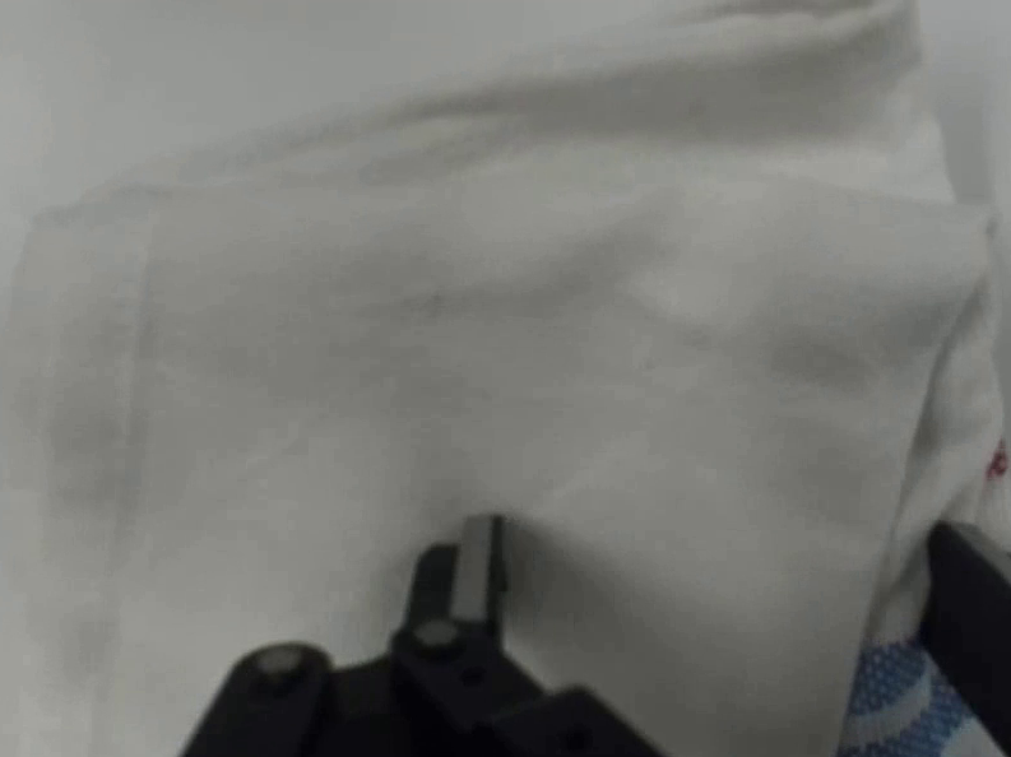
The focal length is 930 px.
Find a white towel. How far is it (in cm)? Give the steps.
Location: (569, 295)
Edge pixels: (28, 523), (990, 353)
Size in pixels = √((990 − 28)² + (523 − 353)²) = 977 px
Physical size ≈ 17.1 cm
Distance from the camera = focal length × physical size / size in pixels = 930 × 17.1 / 977 = 16.3 cm
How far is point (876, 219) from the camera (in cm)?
14.8
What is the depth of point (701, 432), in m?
0.157
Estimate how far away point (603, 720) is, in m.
0.097
